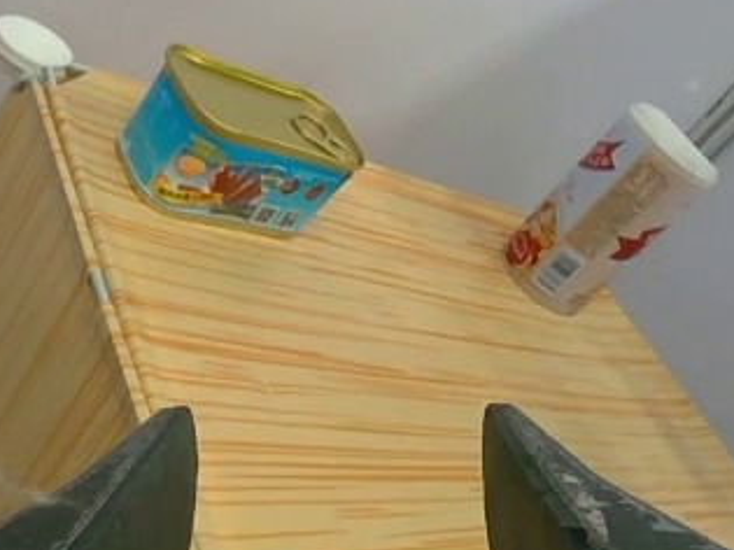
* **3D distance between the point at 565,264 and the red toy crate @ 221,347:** Can't see any red toy crate
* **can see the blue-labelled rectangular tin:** Yes
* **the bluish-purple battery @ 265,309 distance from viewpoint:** Not visible
